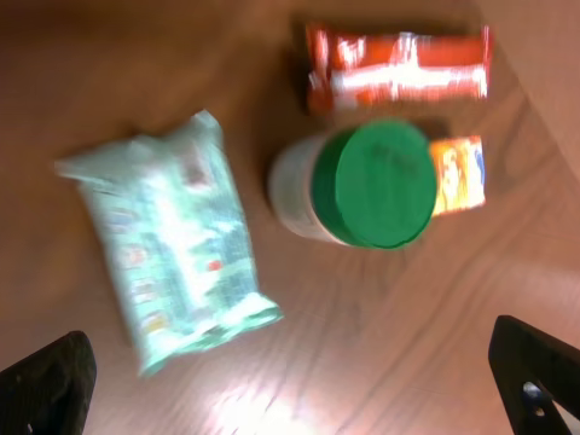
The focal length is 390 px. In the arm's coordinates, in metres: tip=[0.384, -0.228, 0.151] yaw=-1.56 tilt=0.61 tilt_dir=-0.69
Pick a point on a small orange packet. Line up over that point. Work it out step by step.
Small orange packet: at (458, 172)
Spot straight below the gripper: (179, 278)
Offset right in the image ≈ 0.202 m
Offset up in the image ≈ 0.073 m
Image right, in the arm's axes = (cos(yaw), sin(yaw)) = (cos(-1.56), sin(-1.56)) = (0.011, -1.000)
Image up, in the arm's axes = (-sin(yaw), cos(yaw)) = (1.000, 0.011)
Move = offset right * image right + offset up * image up = 0.202 * (0.011, -1.000) + 0.073 * (1.000, 0.011) = (0.075, -0.201) m
New position = tip + move = (0.384, -0.228) + (0.075, -0.201) = (0.459, -0.429) m
Distance to move = sqrt(0.075^2 + (-0.201)^2) = 0.215 m
Already lined up (within 0.02 m)? 0.215 >= 0.02, so no
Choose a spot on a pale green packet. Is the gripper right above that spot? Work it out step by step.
Pale green packet: at (173, 254)
Spot straight below the gripper: (179, 278)
Offset right in the image ≈ -0.004 m
Offset up in the image ≈ 0.015 m
Image right, in the arm's axes = (cos(yaw), sin(yaw)) = (cos(-1.56), sin(-1.56)) = (0.011, -1.000)
Image up, in the arm's axes = (-sin(yaw), cos(yaw)) = (1.000, 0.011)
Move = offset right * image right + offset up * image up = -0.004 * (0.011, -1.000) + 0.015 * (1.000, 0.011) = (0.015, 0.004) m
New position = tip + move = (0.384, -0.228) + (0.015, 0.004) = (0.399, -0.224) m
Distance to move = sqrt(0.015^2 + 0.004^2) = 0.016 m
Lined up (within 0.02 m)? 0.016 < 0.02, so yes
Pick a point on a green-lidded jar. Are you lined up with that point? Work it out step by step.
Green-lidded jar: at (372, 186)
Spot straight below the gripper: (179, 278)
Offset right in the image ≈ 0.083 m
Offset up in the image ≈ 0.052 m
Image right, in the arm's axes = (cos(yaw), sin(yaw)) = (cos(-1.56), sin(-1.56)) = (0.011, -1.000)
Image up, in the arm's axes = (-sin(yaw), cos(yaw)) = (1.000, 0.011)
Move = offset right * image right + offset up * image up = 0.083 * (0.011, -1.000) + 0.052 * (1.000, 0.011) = (0.053, -0.082) m
New position = tip + move = (0.384, -0.228) + (0.053, -0.082) = (0.437, -0.310) m
Distance to move = sqrt(0.053^2 + (-0.082)^2) = 0.098 m
Lined up (within 0.02 m)? 0.098 >= 0.02, so no
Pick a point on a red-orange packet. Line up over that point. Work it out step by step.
Red-orange packet: at (398, 67)
Spot straight below the gripper: (179, 278)
Offset right in the image ≈ 0.147 m
Offset up in the image ≈ 0.144 m
Image right, in the arm's axes = (cos(yaw), sin(yaw)) = (cos(-1.56), sin(-1.56)) = (0.011, -1.000)
Image up, in the arm's axes = (-sin(yaw), cos(yaw)) = (1.000, 0.011)
Move = offset right * image right + offset up * image up = 0.147 * (0.011, -1.000) + 0.144 * (1.000, 0.011) = (0.146, -0.145) m
New position = tip + move = (0.384, -0.228) + (0.146, -0.145) = (0.530, -0.373) m
Distance to move = sqrt(0.146^2 + (-0.145)^2) = 0.206 m
Already lined up (within 0.02 m)? 0.206 >= 0.02, so no
